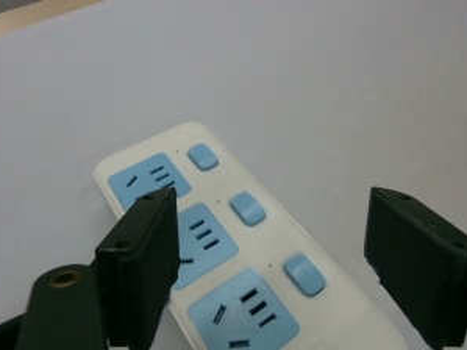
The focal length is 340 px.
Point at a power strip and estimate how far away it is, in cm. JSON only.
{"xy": [275, 316], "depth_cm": 13.7}
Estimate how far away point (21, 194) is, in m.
0.21
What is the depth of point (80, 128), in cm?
24.2
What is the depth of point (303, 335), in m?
0.13
